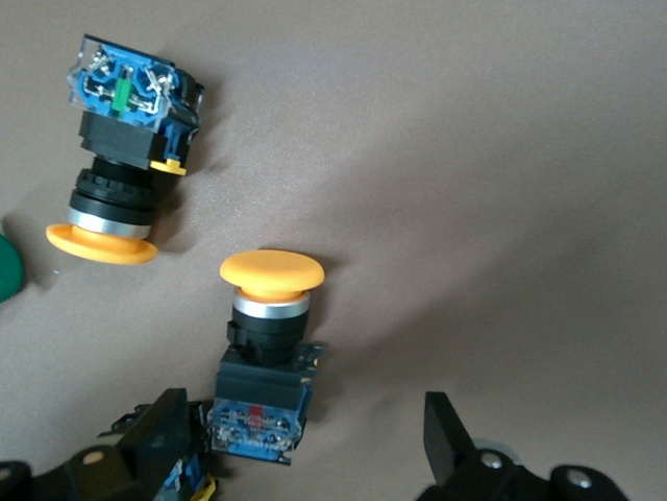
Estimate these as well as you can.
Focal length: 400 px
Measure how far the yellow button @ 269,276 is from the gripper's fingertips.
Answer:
Something like 0.057m.
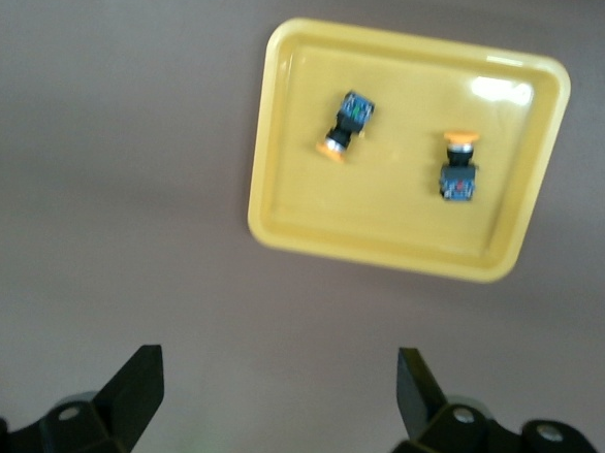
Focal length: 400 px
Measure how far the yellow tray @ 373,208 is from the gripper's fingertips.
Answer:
Something like 0.364m.
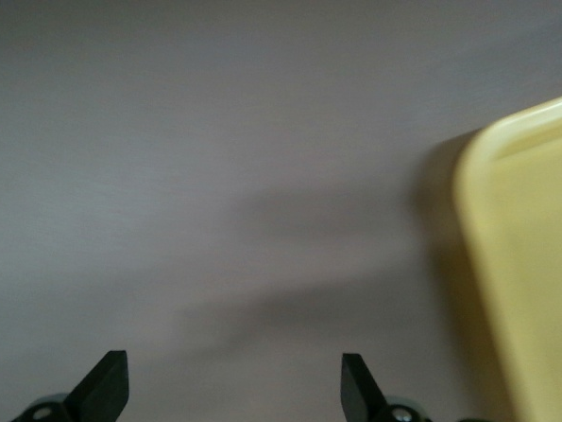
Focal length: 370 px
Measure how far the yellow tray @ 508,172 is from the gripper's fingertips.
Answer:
Something like 0.199m.
